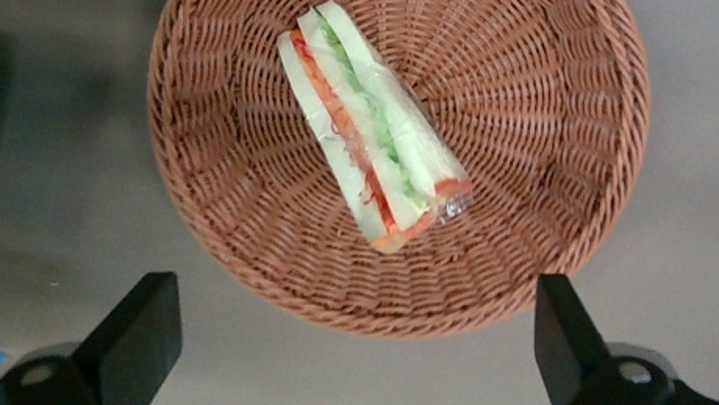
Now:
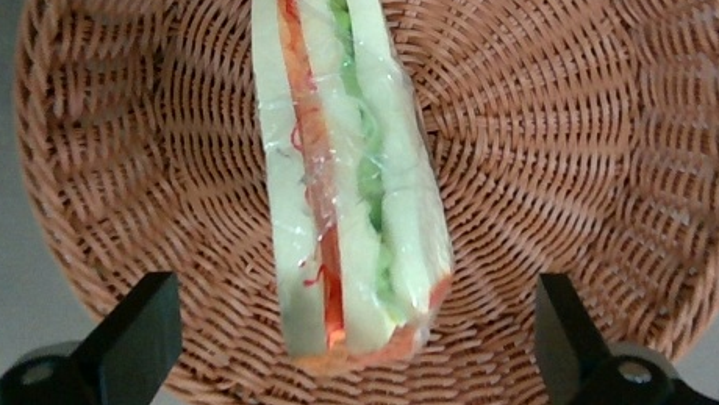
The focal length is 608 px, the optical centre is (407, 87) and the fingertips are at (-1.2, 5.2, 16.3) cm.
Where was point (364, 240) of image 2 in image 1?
[389, 169]
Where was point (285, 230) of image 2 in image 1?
[344, 179]
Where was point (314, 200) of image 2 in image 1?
[355, 158]
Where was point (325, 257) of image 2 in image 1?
[372, 186]
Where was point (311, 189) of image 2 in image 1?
[352, 152]
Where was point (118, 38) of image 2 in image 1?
[206, 109]
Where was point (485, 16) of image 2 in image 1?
[430, 14]
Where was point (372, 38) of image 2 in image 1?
[360, 54]
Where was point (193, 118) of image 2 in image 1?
[269, 145]
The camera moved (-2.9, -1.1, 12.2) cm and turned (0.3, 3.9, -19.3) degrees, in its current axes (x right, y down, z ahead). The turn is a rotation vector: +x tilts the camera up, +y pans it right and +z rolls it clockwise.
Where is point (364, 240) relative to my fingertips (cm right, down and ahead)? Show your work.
In image 1: (389, 169)
Lens distortion: small
With the camera's turn undone = (389, 169) rotated by (-0.3, -3.9, 19.3) degrees = (321, 155)
Parallax in y = 155 - 240 = -85 px
Pixels from centre = 155 - 87 = 68 px
Depth = (focal length * move down - pixels from centre * move ahead) / parallax = (608 * (-1.1) - 68 * 12.2) / (-85) = (-668.8 - 829.6) / (-85) = -1498.4 / (-85) = 17.6 cm
Right of the camera = (x - centre x) * depth / focal length = (364 - 407) * 17.6 / 608 = -1.2 cm
Down from the camera = (y - centre y) * depth / focal length = (240 - 87) * 17.6 / 608 = 4.4 cm
Offset = (right, down, depth) - fingertips = (-1.2, 4.4, 17.6) - (-1.2, 5.2, 16.3) = (0.0, -0.8, 1.3) cm
Would closing now pinch that exact spot? maybe
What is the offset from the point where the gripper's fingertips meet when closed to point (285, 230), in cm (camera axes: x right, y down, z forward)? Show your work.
In image 1: (344, 179)
Lens distortion: small
With the camera's turn undone = (344, 179) rotated by (-0.3, -3.9, 19.3) degrees = (275, 150)
Parallax in y = 150 - 230 = -80 px
Pixels from centre = 150 - 87 = 63 px
Depth = (focal length * move down - pixels from centre * move ahead) / parallax = (608 * (-1.1) - 63 * 12.2) / (-80) = (-668.8 - 768.6) / (-80) = -1437.4 / (-80) = 18.0 cm
Right of the camera = (x - centre x) * depth / focal length = (285 - 407) * 18.0 / 608 = -3.6 cm
Down from the camera = (y - centre y) * depth / focal length = (230 - 87) * 18.0 / 608 = 4.2 cm
Offset = (right, down, depth) - fingertips = (-3.6, 4.2, 18.0) - (-1.2, 5.2, 16.3) = (-2.4, -1.0, 1.7) cm
Would closing now pinch that exact spot? no
